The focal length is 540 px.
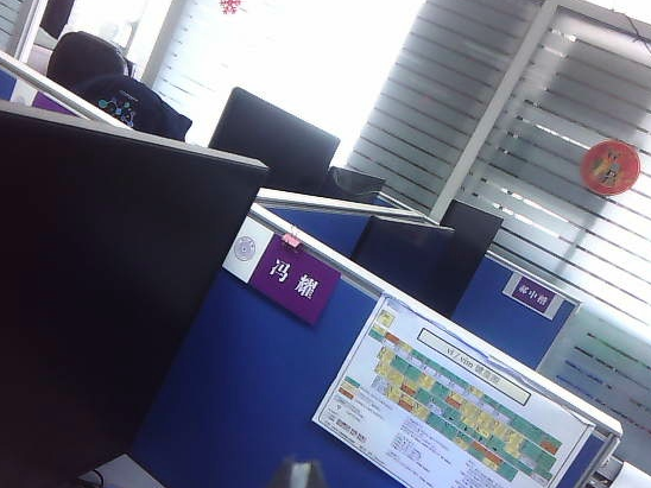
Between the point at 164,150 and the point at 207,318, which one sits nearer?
the point at 164,150

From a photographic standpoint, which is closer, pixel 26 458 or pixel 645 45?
pixel 26 458

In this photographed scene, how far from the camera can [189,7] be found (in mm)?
2419

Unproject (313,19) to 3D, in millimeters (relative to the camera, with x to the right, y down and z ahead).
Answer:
(-48, -890, 2166)

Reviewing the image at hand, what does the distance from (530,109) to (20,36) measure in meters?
2.28

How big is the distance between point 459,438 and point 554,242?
51.18 inches

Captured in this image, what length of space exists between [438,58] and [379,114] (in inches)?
11.55

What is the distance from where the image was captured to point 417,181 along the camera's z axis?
6.619 ft

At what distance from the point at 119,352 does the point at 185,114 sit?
211.0 centimetres

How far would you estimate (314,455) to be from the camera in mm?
760

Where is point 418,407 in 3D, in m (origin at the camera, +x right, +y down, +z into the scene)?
(0.121, 0.212, 0.690)

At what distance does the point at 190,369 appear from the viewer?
33.29 inches

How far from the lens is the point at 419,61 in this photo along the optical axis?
200.7cm

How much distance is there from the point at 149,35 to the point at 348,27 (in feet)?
3.46

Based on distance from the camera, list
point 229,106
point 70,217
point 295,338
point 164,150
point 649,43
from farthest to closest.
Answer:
point 649,43
point 229,106
point 295,338
point 164,150
point 70,217

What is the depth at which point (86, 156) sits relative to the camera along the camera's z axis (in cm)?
34.3

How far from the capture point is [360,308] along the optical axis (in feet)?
2.37

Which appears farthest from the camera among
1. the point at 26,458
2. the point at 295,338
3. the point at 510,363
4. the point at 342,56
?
the point at 342,56

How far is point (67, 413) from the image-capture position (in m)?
0.47

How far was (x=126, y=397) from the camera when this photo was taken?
549mm

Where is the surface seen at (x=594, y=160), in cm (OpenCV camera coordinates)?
(88.0, -27.2, 173.5)

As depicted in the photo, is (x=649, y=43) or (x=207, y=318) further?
(x=649, y=43)

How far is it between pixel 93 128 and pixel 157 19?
7.947ft
